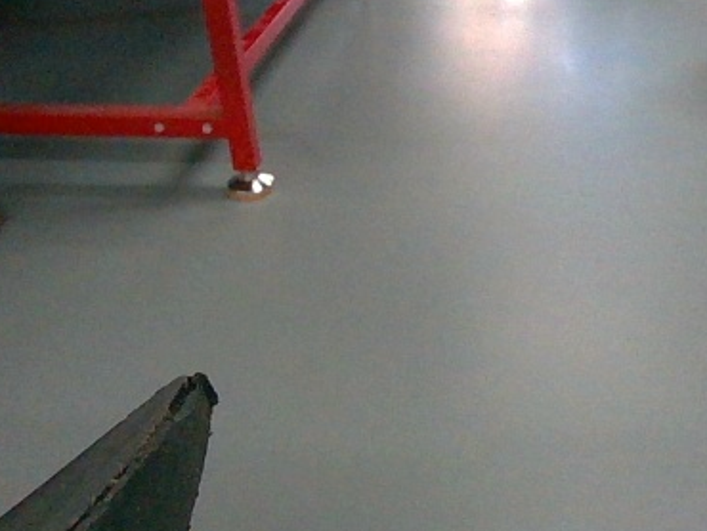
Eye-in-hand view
- Which has the larger depth value, the spot at (25, 226) or the spot at (88, 495)? Use a full sentence.
- Ranking the spot at (25, 226) and the spot at (88, 495) by depth, the farther comes out as the spot at (25, 226).
- does the spot at (199, 400) exceed 200 millimeters in distance from the camera
Write 1 for yes and 0 for no.
- 0
- distance camera the spot at (144, 528)
Use a full sentence.
- The depth of the spot at (144, 528) is 91 millimeters.
